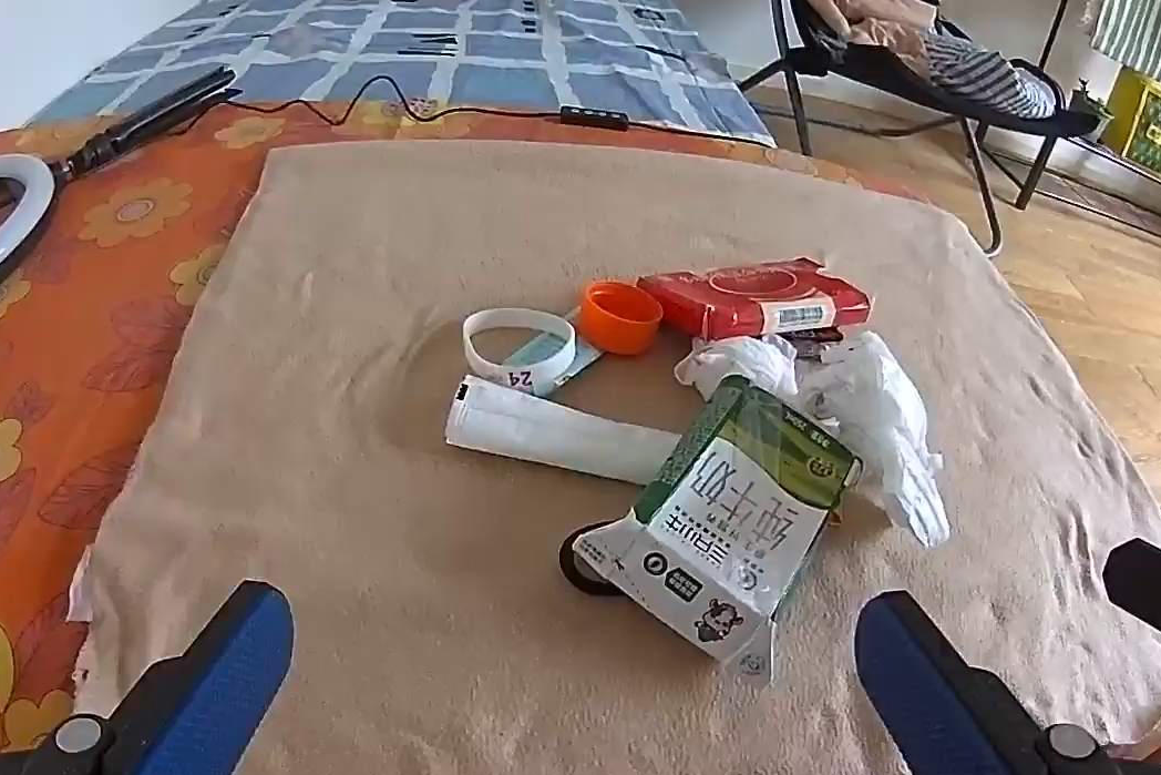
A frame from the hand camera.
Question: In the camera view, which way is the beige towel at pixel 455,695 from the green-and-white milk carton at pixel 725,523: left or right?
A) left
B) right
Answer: A

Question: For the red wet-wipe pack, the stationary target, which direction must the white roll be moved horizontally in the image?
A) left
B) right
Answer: B

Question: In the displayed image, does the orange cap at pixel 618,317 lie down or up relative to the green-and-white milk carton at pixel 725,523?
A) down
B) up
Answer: B

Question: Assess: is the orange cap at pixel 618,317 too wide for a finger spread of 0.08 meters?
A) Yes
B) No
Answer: B

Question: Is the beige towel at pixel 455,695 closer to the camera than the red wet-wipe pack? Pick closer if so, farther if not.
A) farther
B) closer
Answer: B

